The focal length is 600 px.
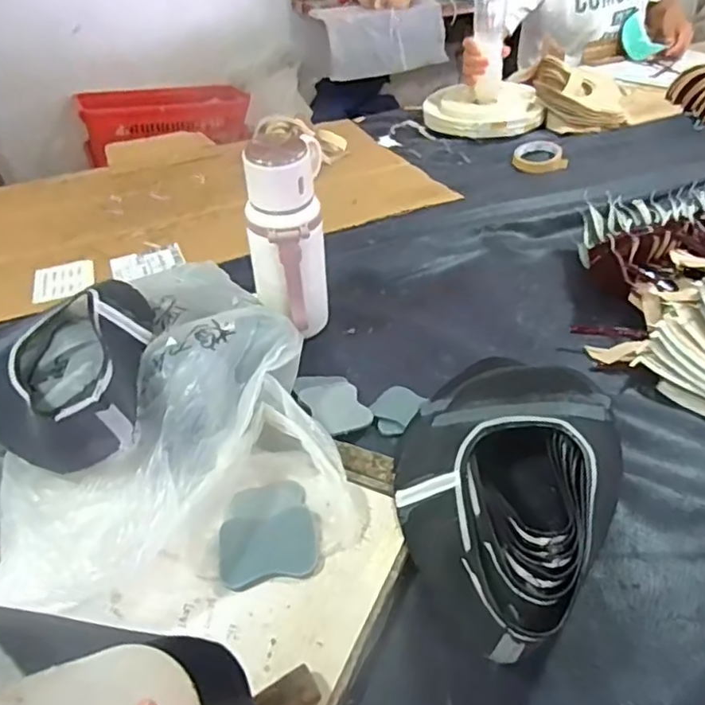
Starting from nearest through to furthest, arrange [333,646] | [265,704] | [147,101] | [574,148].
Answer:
[265,704] → [333,646] → [574,148] → [147,101]

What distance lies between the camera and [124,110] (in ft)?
6.985

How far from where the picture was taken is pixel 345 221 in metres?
0.908

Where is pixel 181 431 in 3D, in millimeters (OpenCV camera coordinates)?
(-139, 64, 494)

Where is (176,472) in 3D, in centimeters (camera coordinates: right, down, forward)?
(-13.7, 9.3, 47.1)

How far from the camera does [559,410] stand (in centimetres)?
51.9

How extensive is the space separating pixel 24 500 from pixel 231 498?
0.537 feet

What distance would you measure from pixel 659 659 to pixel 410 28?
2218mm

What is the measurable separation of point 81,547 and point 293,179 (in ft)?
1.216

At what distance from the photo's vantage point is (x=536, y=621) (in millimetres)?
388

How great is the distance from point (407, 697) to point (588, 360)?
15.24 inches

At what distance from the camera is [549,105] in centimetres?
115.4

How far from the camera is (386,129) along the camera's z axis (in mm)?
1233

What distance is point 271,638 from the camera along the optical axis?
425 millimetres

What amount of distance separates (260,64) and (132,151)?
145.6cm

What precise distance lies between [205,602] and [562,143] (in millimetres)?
979

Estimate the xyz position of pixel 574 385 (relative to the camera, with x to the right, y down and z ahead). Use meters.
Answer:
(0.199, 0.029, 0.537)

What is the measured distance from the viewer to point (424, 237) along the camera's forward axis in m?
0.843

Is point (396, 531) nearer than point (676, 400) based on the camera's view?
Yes

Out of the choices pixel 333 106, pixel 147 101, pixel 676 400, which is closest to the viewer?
pixel 676 400

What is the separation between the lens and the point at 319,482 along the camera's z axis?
52.5 cm

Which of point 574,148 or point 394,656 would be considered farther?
point 574,148
